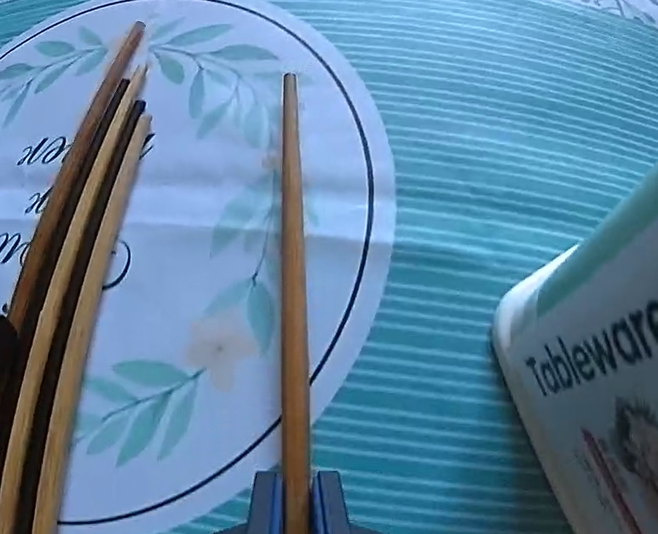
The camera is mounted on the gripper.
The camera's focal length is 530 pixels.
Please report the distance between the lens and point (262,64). About 6.3 inches.
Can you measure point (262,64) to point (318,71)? About 0.7 inches.
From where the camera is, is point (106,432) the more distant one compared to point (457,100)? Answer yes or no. No.
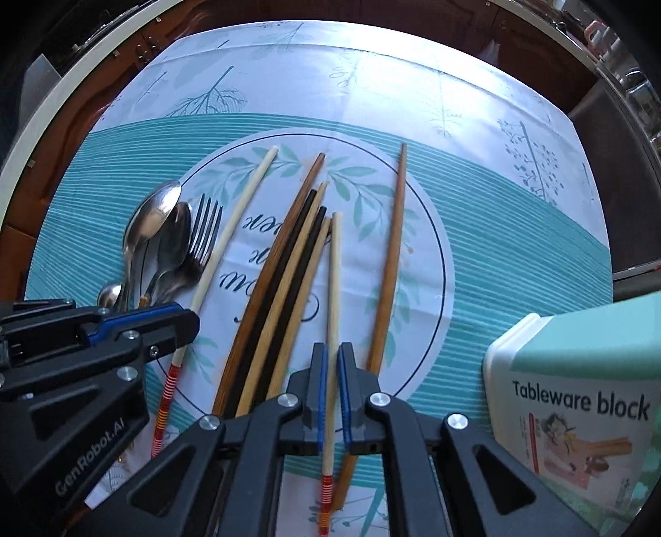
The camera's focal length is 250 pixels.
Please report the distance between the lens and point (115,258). About 5.8 inches.
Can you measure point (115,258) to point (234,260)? About 4.7 inches.
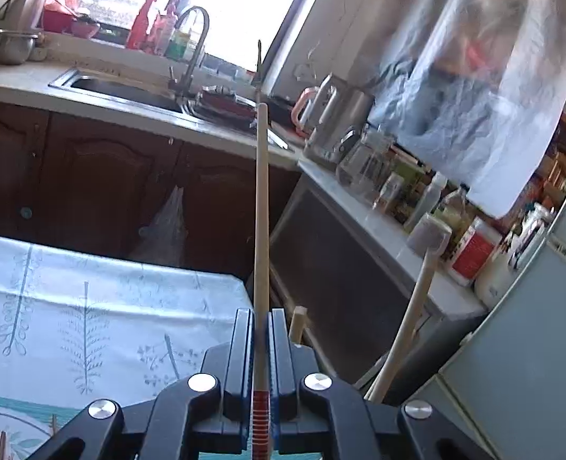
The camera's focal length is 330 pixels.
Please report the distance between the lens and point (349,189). About 36.8 inches.
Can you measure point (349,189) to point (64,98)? About 31.6 inches.
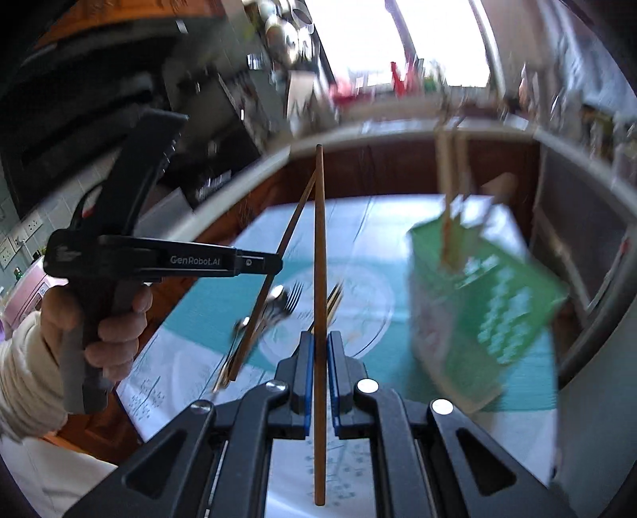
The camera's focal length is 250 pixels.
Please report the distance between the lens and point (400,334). About 11.2 inches.
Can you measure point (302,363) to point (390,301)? About 10.2 inches.
